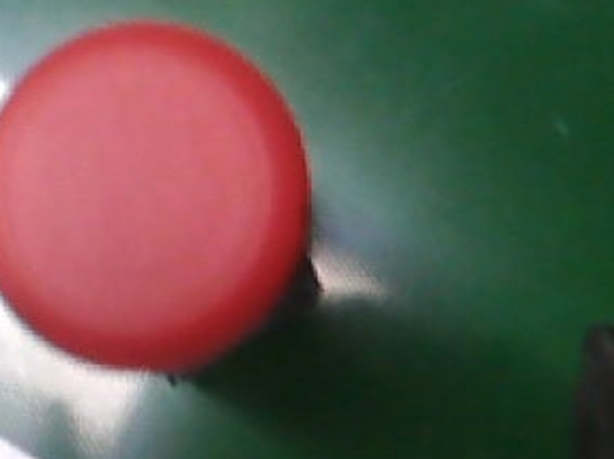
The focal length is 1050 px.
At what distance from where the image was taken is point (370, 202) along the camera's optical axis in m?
0.189

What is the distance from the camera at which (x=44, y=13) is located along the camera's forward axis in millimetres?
192

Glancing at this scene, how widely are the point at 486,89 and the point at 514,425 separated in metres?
0.058

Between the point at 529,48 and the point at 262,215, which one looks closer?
the point at 262,215

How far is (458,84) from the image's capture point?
191 millimetres

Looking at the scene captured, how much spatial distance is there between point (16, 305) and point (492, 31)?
5.00 inches

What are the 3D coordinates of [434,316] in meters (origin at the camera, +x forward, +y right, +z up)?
(0.187, 0.022, -0.015)

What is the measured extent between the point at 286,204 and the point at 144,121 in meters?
0.014

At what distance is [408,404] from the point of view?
186mm

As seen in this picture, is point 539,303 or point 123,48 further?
point 539,303

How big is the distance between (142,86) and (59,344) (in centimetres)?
2.2

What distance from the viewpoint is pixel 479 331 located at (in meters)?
0.187

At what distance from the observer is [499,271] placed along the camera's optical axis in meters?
0.188

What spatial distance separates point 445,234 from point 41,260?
113mm

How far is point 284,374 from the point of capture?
0.186 meters

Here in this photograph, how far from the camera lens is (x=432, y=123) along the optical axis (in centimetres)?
19.1

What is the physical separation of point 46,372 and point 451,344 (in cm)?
7.1

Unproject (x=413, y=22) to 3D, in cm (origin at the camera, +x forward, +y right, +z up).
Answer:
(19.2, 1.9, 3.8)

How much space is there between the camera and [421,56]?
192mm

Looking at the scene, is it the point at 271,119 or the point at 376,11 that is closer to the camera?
the point at 271,119

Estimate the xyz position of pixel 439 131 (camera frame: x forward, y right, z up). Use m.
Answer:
(0.191, 0.024, 0.018)
